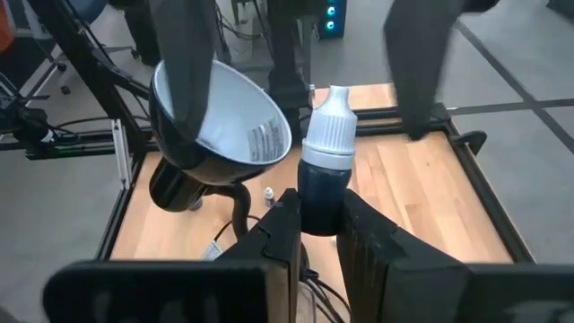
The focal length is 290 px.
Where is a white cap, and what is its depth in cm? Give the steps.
Pixel: (327, 152)
Edges: (325, 168), (336, 86)
Size in pixels = √((336 - 325)² + (168 - 86)²) = 83 px
True size ≈ 2.7 cm
Depth = focal length · true size / size in pixels = 290 · 2.7 / 83 = 9.4 cm
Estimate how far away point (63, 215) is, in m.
1.648
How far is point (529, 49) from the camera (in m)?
2.359
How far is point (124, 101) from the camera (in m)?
0.621
